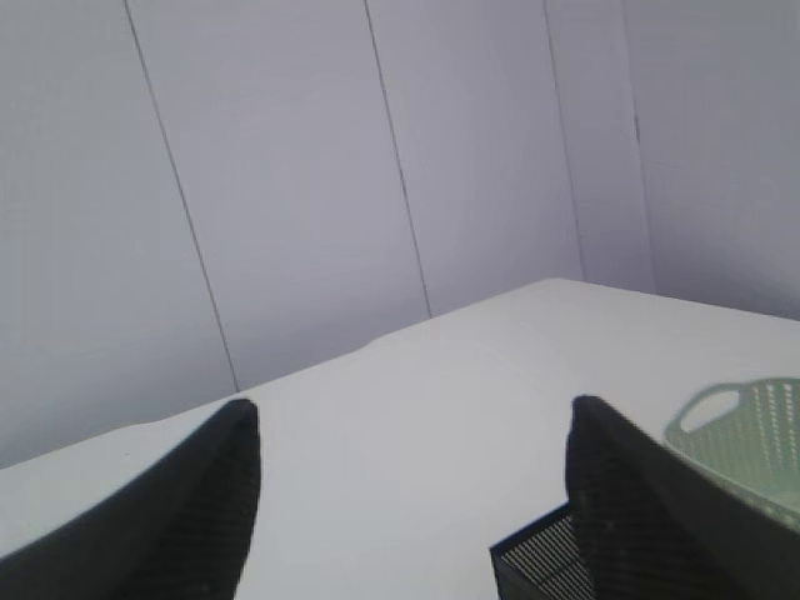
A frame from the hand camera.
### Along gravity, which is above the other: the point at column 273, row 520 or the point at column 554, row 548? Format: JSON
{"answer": "point at column 554, row 548"}

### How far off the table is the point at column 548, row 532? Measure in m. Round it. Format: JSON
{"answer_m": 0.10}

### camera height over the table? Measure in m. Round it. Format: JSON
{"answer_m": 0.34}

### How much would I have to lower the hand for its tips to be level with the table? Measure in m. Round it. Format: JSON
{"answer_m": 0.28}

